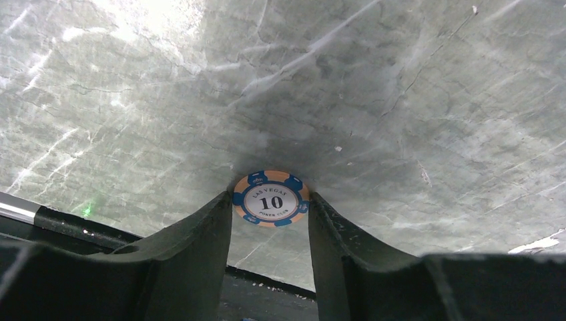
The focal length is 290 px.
| 3D dist point (201, 199) to point (410, 156) | 0.106m. |
| point (105, 227) distance from point (65, 37) | 0.113m. |
| point (198, 152) compared to point (265, 276), nearer | Point (198, 152). |
| depth at point (105, 227) | 0.171m. |
| point (65, 37) distance to camera | 0.099m. |
| point (201, 199) camera depth | 0.153m. |
